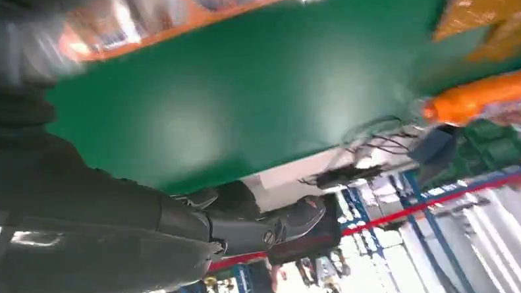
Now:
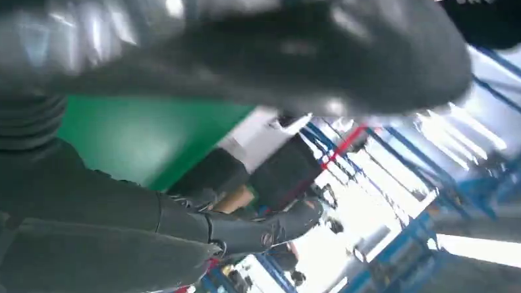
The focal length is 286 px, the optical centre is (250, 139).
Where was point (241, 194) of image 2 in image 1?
hidden
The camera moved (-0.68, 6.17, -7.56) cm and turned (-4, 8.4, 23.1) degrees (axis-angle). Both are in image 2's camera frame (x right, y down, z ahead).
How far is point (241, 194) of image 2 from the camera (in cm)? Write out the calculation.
Match in image 1: hidden, so can't triangulate
Depth by eye ≈ 108.5 cm
